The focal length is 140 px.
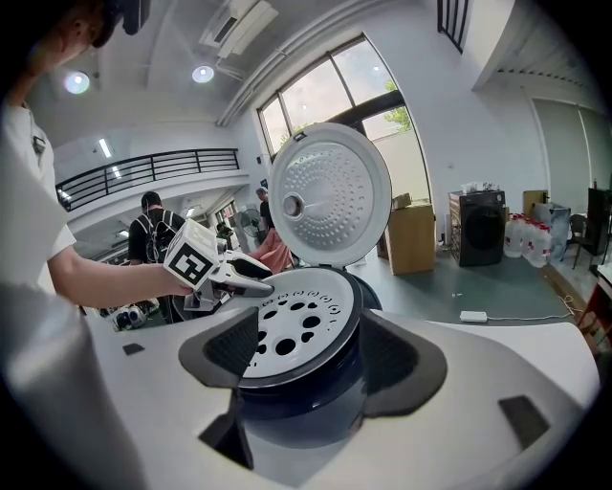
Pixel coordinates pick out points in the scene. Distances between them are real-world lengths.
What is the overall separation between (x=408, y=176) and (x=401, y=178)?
143 millimetres

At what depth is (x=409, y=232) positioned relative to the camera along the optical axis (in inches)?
55.44

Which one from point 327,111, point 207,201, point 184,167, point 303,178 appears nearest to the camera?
point 303,178

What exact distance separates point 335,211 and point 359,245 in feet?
0.240

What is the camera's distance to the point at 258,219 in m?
3.819

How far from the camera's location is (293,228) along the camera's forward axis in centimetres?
32.7

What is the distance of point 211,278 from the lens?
0.639 feet

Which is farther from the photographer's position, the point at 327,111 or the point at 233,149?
the point at 233,149

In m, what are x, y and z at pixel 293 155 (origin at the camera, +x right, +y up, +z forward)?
(-0.029, 0.174, 0.275)

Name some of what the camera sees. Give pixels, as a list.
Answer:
- tray [295,326]

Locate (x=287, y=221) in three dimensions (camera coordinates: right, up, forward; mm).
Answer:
(-46, 41, 333)

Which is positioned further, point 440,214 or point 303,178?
point 440,214

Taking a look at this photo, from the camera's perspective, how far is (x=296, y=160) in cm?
27.3

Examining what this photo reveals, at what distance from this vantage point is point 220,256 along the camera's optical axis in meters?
0.232

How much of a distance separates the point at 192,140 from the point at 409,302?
19.274ft

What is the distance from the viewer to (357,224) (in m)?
0.237

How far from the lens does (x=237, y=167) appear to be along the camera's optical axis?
4.194m

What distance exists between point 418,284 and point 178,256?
1889 millimetres
